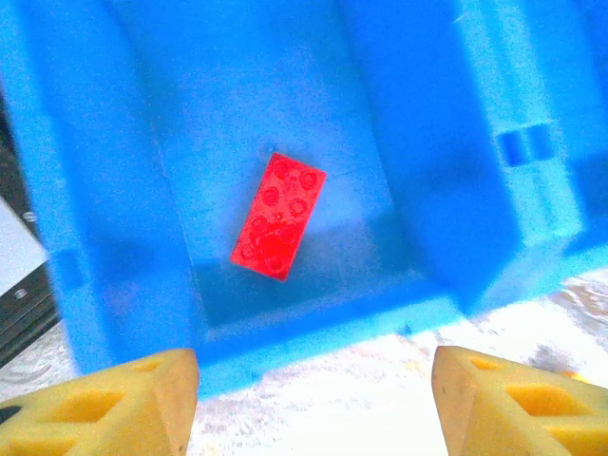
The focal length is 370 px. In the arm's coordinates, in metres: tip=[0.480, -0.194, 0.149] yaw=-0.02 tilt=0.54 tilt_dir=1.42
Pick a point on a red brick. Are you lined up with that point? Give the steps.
Red brick: pixel (277, 217)
Going straight down, the gripper lands at: (298, 311)
Error right in the picture ≈ -0.011 m
Error up in the picture ≈ 0.050 m
Picture right, in the arm's axes = (cos(yaw), sin(yaw)) = (cos(-0.02), sin(-0.02)) = (1.000, -0.020)
Picture up, in the arm's axes = (-sin(yaw), cos(yaw)) = (0.020, 1.000)
Move = error right × picture right + error up × picture up = -0.011 × (1.000, -0.020) + 0.050 × (0.020, 1.000) = (-0.010, 0.050) m
Goal = tip + move = (0.480, -0.194) + (-0.010, 0.050) = (0.470, -0.144) m
Distance to move = √((-0.010)² + 0.050²) = 0.051 m
Lined up (within 0.02 m)? 0.051 ≥ 0.02, so no
